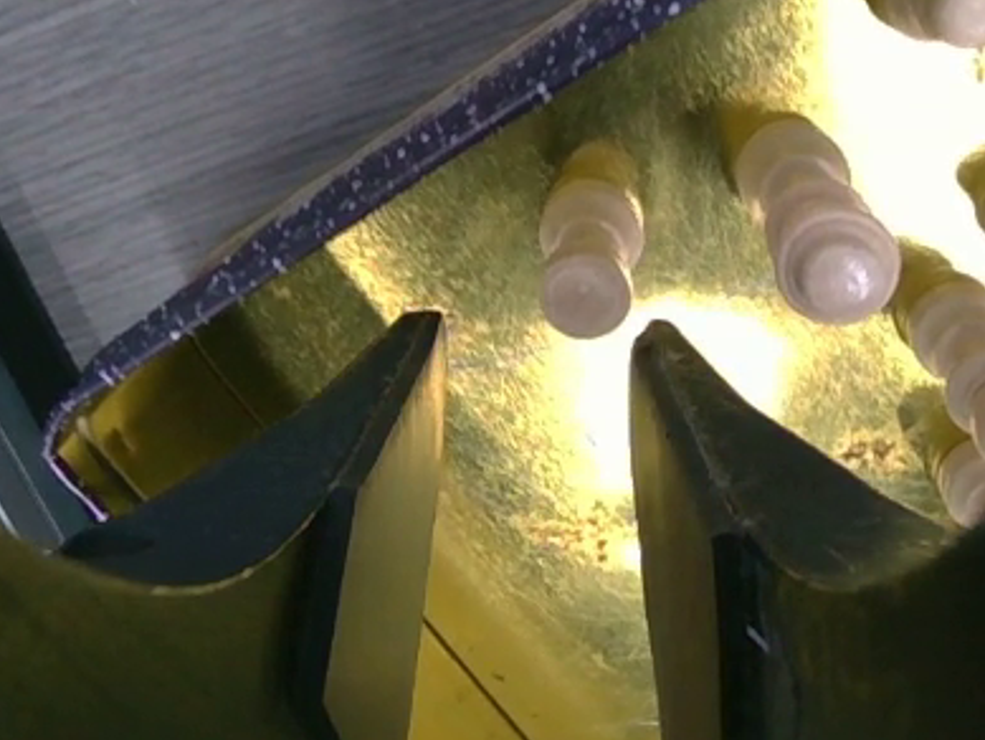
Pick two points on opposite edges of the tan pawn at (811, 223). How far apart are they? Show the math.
Physical size ≈ 1.3 cm
Edge pixels: (770, 249), (858, 195)
Apparent size = √((858 − 770)² + (249 − 195)²) = 103 px
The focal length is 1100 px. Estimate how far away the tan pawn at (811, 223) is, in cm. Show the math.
Distance = focal length × physical size ÷ apparent size = 1100 × 1.3 ÷ 103 = 13.9 cm
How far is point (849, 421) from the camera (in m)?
0.194
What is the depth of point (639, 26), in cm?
12.4
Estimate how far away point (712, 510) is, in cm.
8.0
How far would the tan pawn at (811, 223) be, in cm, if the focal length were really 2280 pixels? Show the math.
Distance = focal length × physical size ÷ apparent size = 2280 × 1.3 ÷ 103 = 28.8 cm
